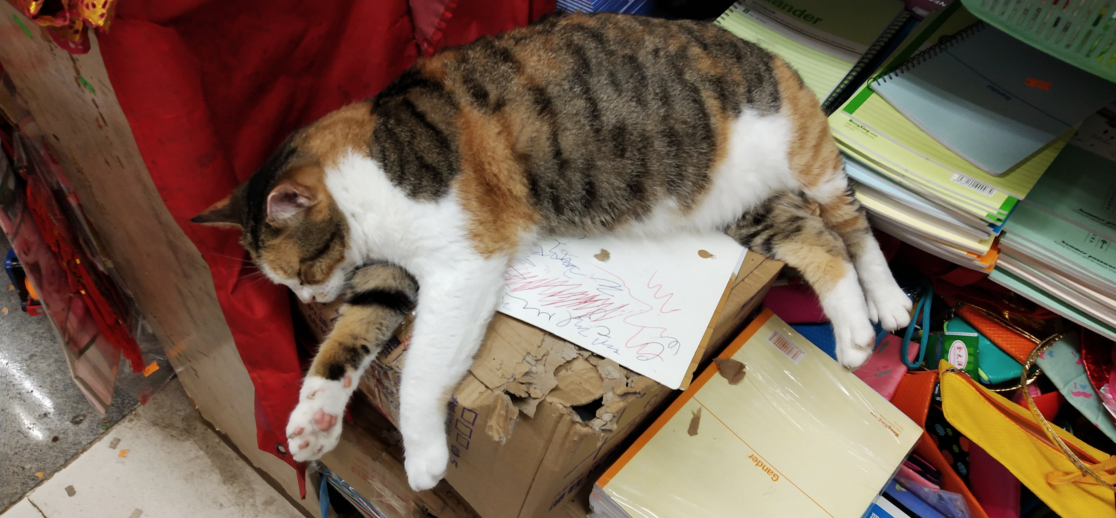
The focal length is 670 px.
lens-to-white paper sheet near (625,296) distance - 48.5 centimeters.
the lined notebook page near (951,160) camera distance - 52.1 centimeters.
